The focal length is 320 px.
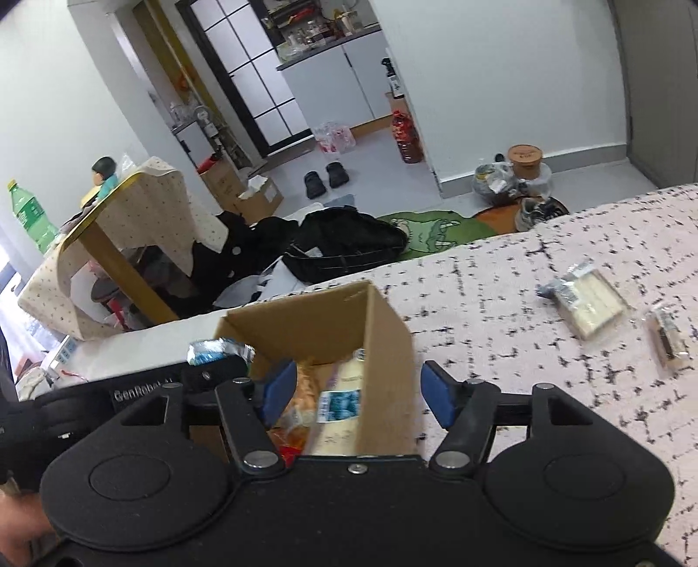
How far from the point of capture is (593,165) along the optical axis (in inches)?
42.10

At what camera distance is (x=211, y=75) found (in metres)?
2.35

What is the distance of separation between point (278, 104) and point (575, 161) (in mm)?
2522

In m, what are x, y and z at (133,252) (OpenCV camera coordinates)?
(-0.924, -0.146, 1.109)

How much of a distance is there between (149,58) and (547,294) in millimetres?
3463

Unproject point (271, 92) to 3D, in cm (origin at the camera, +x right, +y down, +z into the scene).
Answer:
(-78.2, -177.9, 251.4)

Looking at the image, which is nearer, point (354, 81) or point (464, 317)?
point (464, 317)

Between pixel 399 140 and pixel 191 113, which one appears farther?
pixel 191 113

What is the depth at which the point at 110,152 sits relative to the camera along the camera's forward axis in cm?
112.7

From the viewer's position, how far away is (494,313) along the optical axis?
0.29 metres

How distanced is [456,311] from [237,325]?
217 mm

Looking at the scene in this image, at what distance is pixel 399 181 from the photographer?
5.046ft

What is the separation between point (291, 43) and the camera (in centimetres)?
200.9

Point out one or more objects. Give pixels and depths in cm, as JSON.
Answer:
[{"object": "yellow blueberry cake packet", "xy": [344, 401], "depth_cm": 22.6}, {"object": "box", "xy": [384, 349], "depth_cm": 22.1}]

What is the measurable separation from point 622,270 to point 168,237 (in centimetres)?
123.5

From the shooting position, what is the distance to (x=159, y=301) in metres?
0.88

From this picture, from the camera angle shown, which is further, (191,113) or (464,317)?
(191,113)

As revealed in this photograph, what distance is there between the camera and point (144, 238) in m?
1.03
